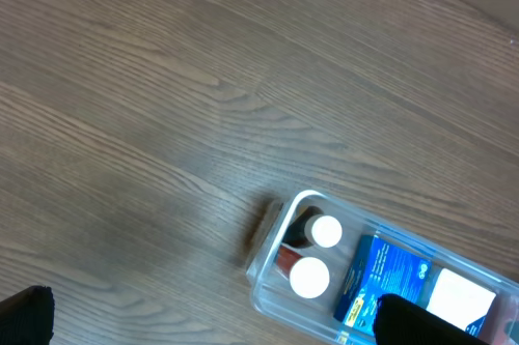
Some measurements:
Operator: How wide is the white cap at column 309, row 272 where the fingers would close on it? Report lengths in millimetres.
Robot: That'd be about 34 mm.
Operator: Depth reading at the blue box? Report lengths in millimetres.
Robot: That's 401 mm.
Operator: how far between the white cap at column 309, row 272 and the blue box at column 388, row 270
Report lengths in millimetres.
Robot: I'd say 177 mm.
